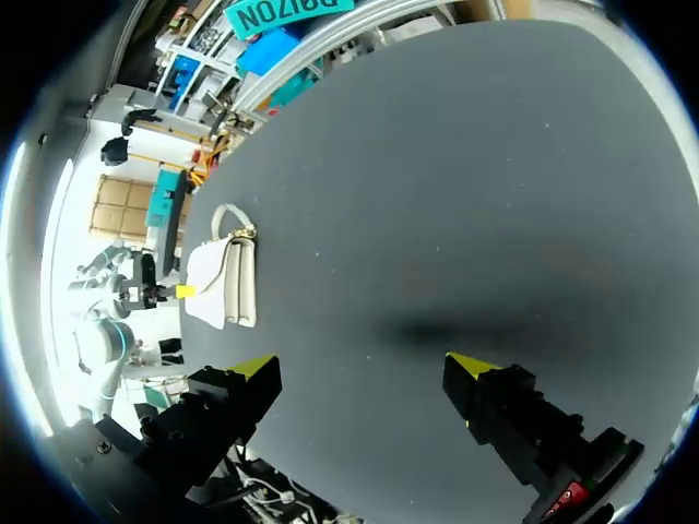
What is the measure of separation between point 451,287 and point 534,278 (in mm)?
67

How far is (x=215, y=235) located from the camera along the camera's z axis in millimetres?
429

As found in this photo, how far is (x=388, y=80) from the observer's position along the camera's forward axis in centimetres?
21.8

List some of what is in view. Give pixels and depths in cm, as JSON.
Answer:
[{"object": "bag", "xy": [223, 281], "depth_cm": 28.0}]

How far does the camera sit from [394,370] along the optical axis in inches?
7.48

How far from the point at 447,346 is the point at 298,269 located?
0.603 ft

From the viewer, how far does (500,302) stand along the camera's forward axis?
148 mm

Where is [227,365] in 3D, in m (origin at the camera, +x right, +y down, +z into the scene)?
(-0.265, 0.184, 0.371)

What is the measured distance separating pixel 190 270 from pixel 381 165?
412mm

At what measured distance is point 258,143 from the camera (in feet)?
1.247

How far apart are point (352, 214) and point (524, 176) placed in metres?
0.167

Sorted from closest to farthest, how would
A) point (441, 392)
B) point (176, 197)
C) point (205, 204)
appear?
point (441, 392), point (205, 204), point (176, 197)

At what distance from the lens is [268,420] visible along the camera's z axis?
11.49 inches

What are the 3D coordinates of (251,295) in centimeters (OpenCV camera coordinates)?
(-16.1, 3.5, 30.9)

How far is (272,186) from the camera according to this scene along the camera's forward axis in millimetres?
320

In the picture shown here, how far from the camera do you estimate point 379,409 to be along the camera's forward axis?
0.194 m

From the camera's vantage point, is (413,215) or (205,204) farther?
(205,204)

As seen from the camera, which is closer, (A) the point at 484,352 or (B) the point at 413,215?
(A) the point at 484,352
